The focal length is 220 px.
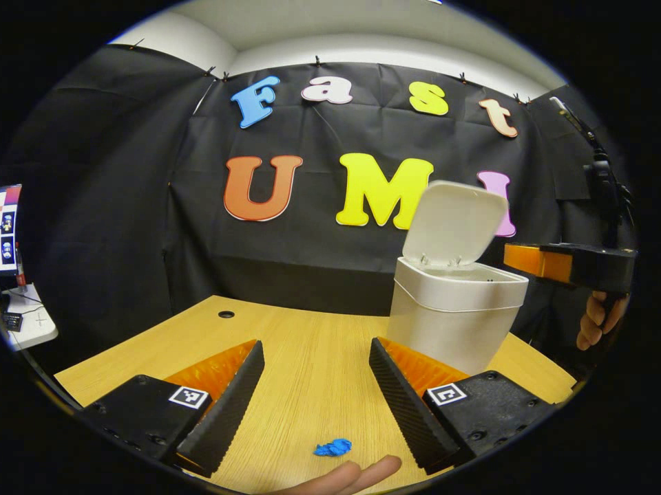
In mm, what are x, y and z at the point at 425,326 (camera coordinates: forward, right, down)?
(247, 124, 114)

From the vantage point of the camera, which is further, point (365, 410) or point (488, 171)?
point (488, 171)

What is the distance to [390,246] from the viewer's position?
0.704 m

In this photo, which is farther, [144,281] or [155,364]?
[144,281]

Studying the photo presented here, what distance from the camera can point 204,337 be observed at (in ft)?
1.382

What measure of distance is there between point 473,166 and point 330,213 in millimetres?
623

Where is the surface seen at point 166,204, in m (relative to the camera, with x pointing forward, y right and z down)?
(0.674, -0.640, -0.200)

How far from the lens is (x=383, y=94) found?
0.716 meters

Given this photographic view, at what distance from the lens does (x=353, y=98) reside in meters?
0.716

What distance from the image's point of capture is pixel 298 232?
2.333 feet

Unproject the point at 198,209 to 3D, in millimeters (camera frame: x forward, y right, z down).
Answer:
(695, -482, -164)

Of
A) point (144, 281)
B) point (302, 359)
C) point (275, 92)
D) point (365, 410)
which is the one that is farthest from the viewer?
point (275, 92)

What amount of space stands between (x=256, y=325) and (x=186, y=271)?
412mm

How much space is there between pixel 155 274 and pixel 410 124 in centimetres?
120.9

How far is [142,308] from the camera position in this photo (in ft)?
1.873

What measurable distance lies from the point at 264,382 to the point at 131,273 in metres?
0.650

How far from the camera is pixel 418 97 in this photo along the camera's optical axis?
707mm

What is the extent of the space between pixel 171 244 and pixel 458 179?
1.153m

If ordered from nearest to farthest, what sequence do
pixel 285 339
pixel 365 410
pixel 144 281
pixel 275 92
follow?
1. pixel 365 410
2. pixel 285 339
3. pixel 144 281
4. pixel 275 92

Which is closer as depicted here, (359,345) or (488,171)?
(359,345)

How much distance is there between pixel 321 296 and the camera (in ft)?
2.235

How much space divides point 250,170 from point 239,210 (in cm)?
16.9

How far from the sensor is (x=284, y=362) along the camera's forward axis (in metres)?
0.387
